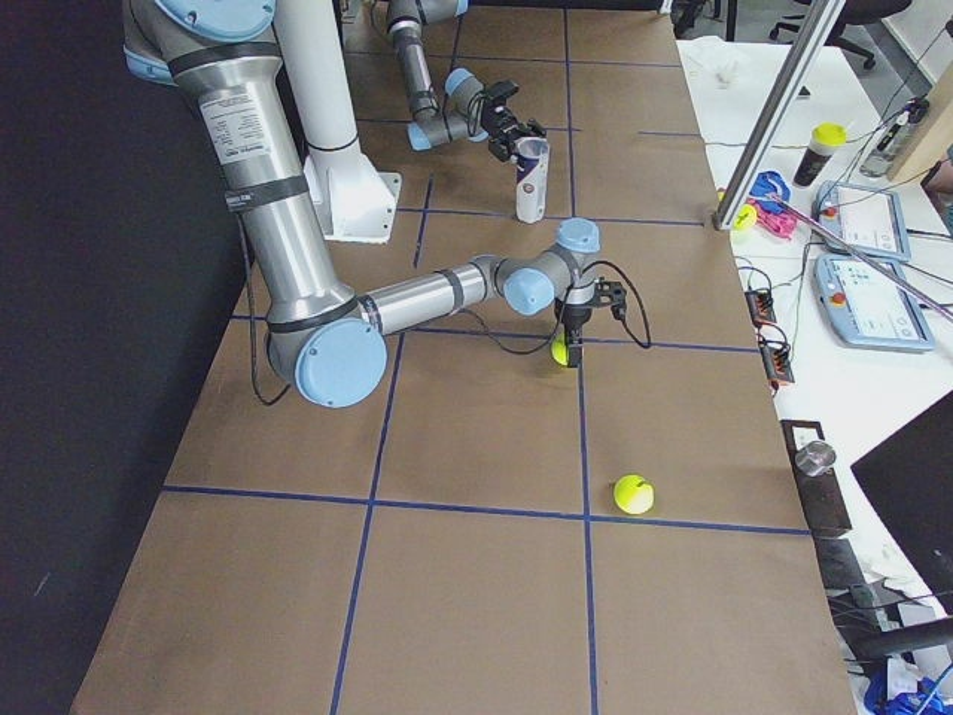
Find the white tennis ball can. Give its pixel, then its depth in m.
(532, 151), 1.332 m
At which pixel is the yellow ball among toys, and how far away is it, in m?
(746, 218), 1.544 m
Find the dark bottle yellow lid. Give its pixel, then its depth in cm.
(825, 136), 156.1 cm
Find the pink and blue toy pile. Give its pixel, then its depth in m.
(775, 210), 1.609 m
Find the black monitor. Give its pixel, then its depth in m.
(904, 478), 0.895 m
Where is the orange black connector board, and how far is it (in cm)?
(775, 349), 130.2 cm
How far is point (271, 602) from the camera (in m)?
0.928
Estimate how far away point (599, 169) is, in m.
1.592
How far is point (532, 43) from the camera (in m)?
2.006
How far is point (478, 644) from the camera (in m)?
0.889
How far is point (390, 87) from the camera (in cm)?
184.0
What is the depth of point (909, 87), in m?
3.430
